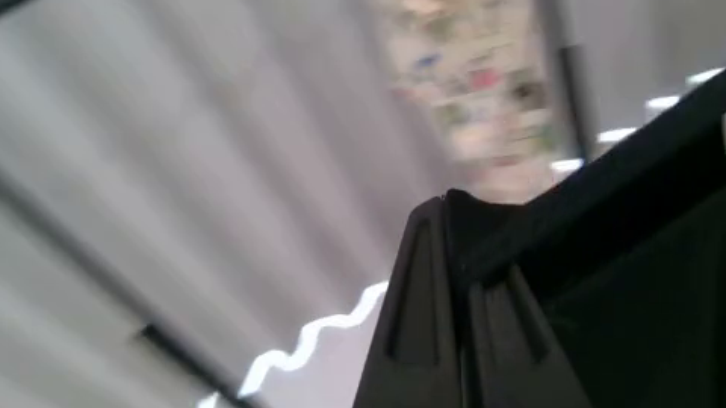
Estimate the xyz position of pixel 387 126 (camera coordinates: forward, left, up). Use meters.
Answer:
(1.320, -0.068, 0.205)

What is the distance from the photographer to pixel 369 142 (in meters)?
1.33

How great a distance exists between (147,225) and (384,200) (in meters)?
0.61

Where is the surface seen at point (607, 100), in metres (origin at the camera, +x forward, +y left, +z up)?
(1.535, -0.781, 0.332)

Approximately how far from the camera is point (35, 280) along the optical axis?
1181 millimetres

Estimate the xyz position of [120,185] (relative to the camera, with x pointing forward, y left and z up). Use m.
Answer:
(1.162, 0.544, 0.041)

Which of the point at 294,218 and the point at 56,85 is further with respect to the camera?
the point at 294,218

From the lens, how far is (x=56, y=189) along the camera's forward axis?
1.12 meters

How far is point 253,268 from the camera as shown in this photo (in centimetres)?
137.5

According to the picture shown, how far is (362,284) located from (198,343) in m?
0.49

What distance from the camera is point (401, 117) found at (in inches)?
52.01

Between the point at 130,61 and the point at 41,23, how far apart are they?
156 mm

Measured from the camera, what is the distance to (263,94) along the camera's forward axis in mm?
1183

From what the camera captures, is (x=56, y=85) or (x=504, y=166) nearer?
(x=504, y=166)

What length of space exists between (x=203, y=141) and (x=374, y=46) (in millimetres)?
461

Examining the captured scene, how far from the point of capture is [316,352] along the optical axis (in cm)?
148.5

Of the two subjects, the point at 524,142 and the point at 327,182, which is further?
the point at 327,182

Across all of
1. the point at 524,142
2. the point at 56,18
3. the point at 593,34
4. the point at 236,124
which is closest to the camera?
the point at 524,142

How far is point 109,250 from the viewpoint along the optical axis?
1211mm

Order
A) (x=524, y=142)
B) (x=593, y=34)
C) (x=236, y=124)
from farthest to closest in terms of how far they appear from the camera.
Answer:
(x=593, y=34)
(x=236, y=124)
(x=524, y=142)

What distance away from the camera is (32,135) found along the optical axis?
1.06 m

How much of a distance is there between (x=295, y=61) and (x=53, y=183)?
585mm

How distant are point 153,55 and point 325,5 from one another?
1.257ft
